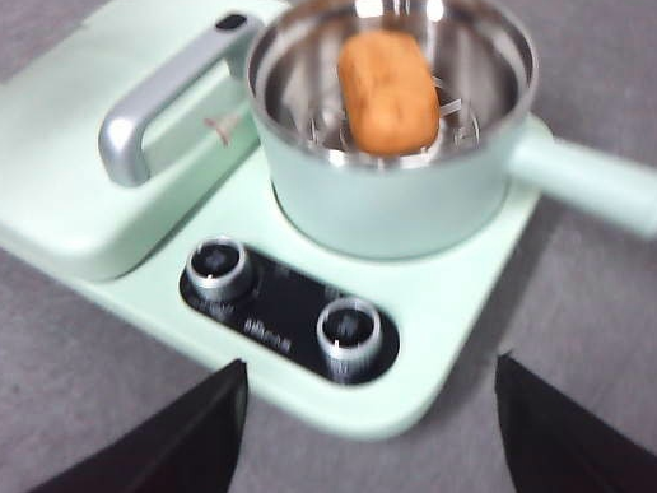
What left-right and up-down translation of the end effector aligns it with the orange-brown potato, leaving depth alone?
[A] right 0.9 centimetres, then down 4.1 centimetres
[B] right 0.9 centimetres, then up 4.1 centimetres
B
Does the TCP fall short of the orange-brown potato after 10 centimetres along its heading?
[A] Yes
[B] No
A
